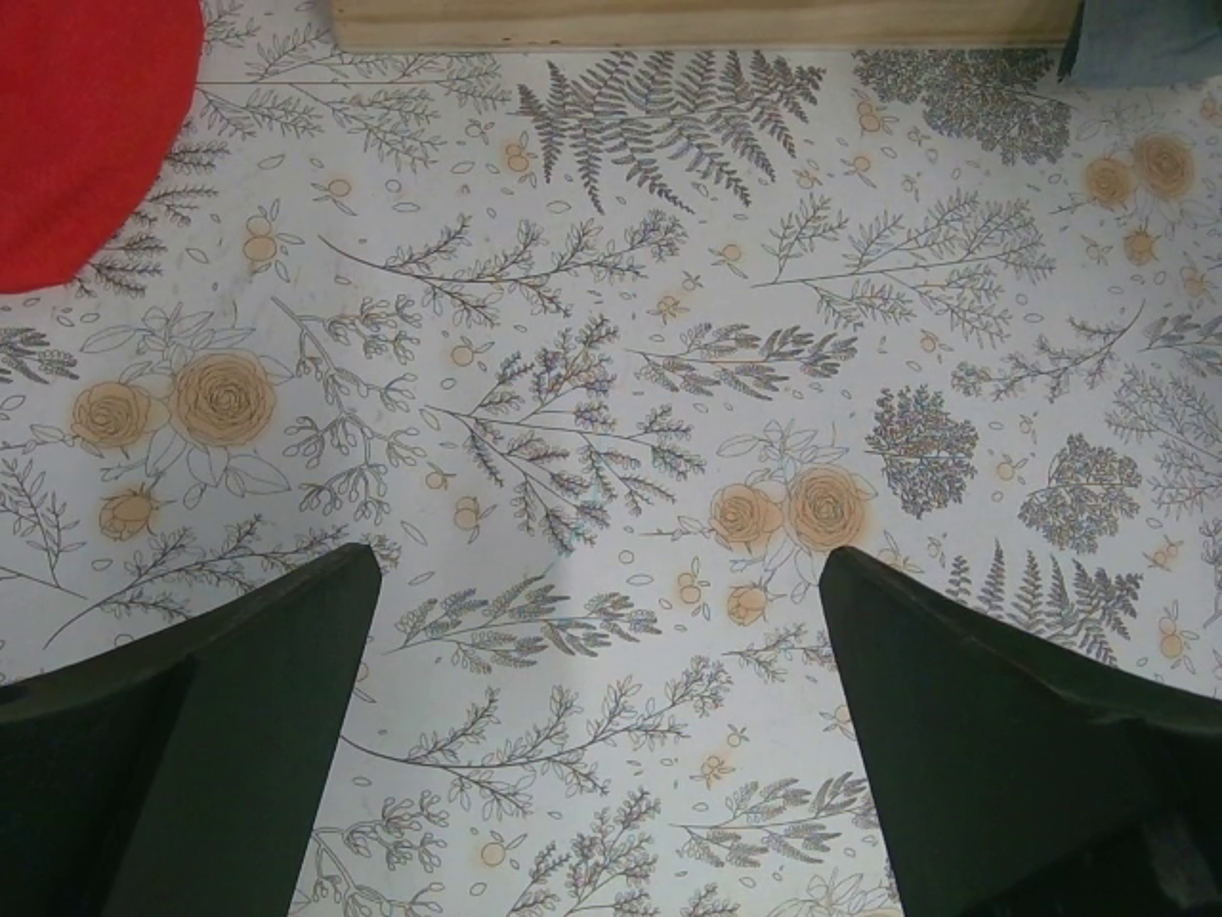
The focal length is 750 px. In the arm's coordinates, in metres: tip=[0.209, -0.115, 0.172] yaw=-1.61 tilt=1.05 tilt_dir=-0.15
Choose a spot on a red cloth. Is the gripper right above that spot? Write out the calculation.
Red cloth: pixel (96, 71)
Where the gripper would land: (527, 576)
Error right in the image ≈ -0.169 m
Error up in the image ≈ 0.187 m
Image right, in the arm's axes = (cos(yaw), sin(yaw)) = (cos(-1.61), sin(-1.61)) = (-0.039, -0.999)
Image up, in the arm's axes = (-sin(yaw), cos(yaw)) = (0.999, -0.039)
Move = error right × image right + error up × image up = -0.169 × (-0.039, -0.999) + 0.187 × (0.999, -0.039) = (0.193, 0.162) m
Target = tip + move = (0.209, -0.115) + (0.193, 0.162) = (0.402, 0.047) m
Length of the move = √(0.193² + 0.162²) = 0.252 m
Lined up (within 0.02 m)? 0.252 ≥ 0.02, so no
